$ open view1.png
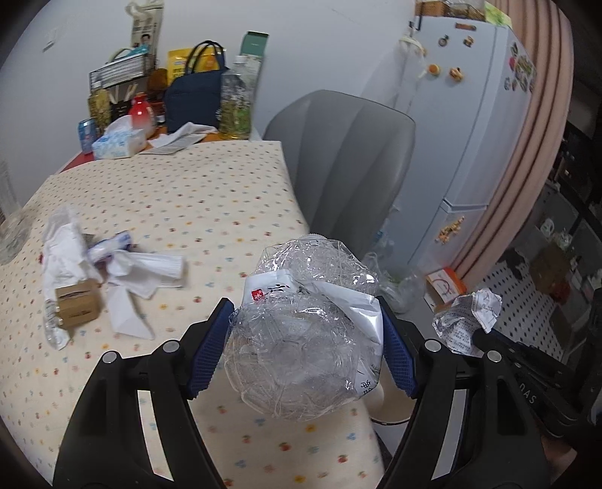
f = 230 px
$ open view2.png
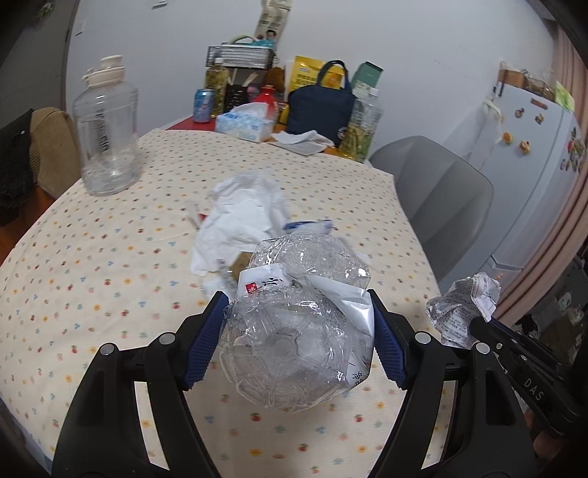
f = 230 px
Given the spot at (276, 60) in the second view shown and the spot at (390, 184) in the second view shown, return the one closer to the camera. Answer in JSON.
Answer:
{"result": "spot at (390, 184) in the second view shown"}
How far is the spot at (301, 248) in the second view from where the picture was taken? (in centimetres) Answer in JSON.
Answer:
{"result_cm": 11.6}
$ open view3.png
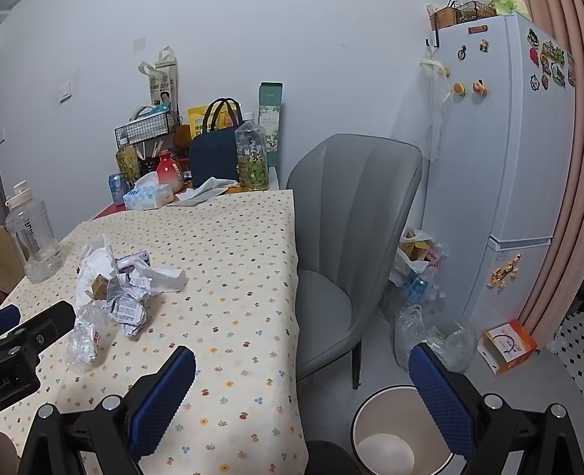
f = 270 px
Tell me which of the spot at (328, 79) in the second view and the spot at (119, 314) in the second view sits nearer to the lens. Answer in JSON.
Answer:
{"result": "spot at (119, 314) in the second view"}
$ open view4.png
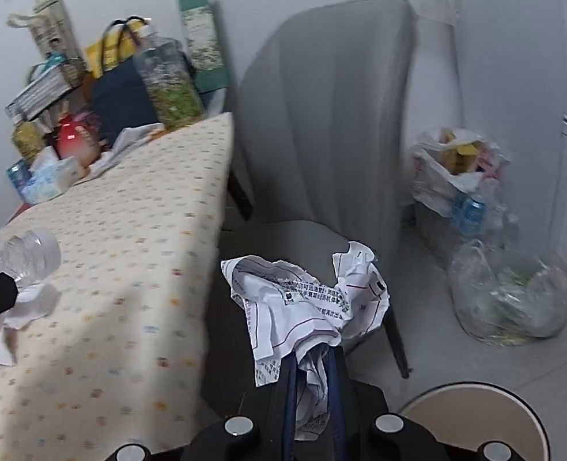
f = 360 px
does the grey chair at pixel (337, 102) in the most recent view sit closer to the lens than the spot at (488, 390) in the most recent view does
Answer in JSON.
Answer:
{"result": false}
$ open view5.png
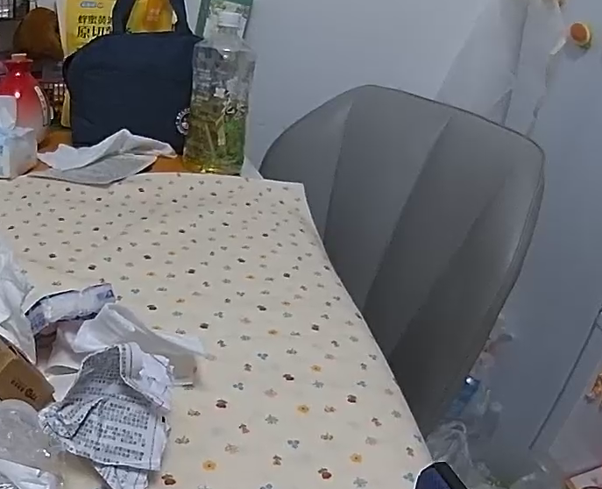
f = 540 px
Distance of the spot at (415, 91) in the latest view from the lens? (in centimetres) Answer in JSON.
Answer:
{"result_cm": 125.2}
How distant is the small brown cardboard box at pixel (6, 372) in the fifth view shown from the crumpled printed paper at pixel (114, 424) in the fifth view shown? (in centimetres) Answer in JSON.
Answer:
{"result_cm": 6.9}
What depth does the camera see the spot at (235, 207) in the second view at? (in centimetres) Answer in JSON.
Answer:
{"result_cm": 23.9}
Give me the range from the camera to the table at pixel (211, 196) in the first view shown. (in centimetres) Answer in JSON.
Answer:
{"result_cm": 34.3}
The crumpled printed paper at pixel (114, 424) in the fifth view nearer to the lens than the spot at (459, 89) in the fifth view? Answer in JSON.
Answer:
{"result": true}
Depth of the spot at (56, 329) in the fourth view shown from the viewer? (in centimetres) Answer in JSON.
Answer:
{"result_cm": 27.2}
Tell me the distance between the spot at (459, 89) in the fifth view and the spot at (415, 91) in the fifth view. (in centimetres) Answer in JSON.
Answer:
{"result_cm": 11.5}
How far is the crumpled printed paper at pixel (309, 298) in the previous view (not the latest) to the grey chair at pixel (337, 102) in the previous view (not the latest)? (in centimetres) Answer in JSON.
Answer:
{"result_cm": 54.9}
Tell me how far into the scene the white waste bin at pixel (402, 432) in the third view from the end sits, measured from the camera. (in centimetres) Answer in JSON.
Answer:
{"result_cm": 55.7}
